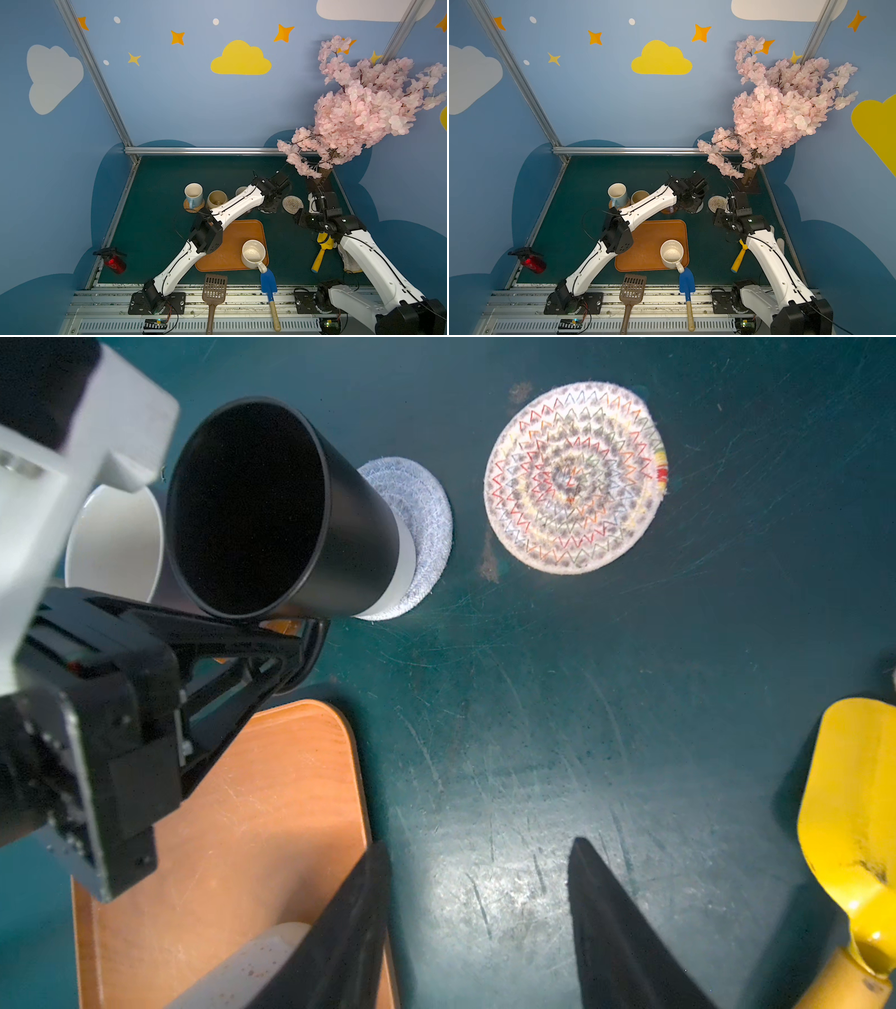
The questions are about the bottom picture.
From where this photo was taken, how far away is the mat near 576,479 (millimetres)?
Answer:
218 millimetres.
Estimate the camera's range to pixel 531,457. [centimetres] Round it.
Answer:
23 centimetres.
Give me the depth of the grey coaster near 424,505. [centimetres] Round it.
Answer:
25 centimetres.
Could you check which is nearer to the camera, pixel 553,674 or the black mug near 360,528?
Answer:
The black mug near 360,528.
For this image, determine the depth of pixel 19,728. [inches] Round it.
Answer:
5 inches.
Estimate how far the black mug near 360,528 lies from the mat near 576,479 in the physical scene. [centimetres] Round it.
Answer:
13 centimetres.
